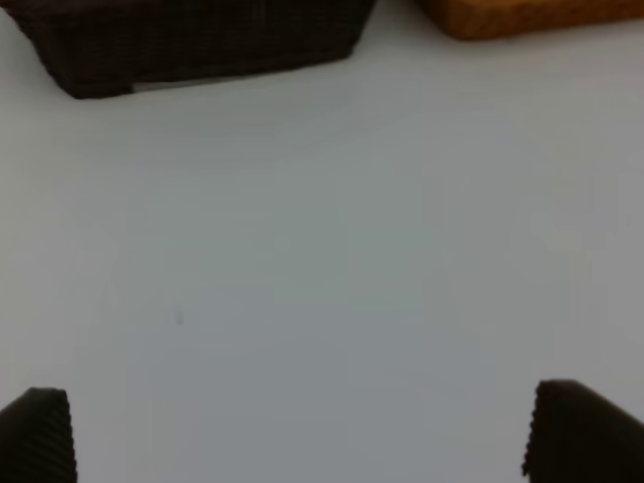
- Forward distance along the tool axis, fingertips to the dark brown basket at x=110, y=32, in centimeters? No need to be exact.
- Approximately 35 cm.
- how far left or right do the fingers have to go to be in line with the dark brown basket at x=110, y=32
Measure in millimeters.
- Around 107 mm to the left.
